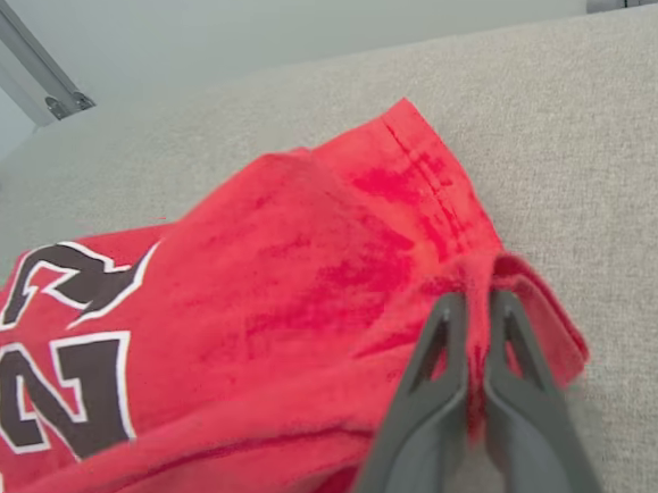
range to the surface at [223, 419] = 5.8 in
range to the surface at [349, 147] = 11.7 in
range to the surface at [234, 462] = 5.7 in
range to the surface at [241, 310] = 7.5 in
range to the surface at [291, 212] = 8.4 in
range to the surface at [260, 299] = 7.6 in
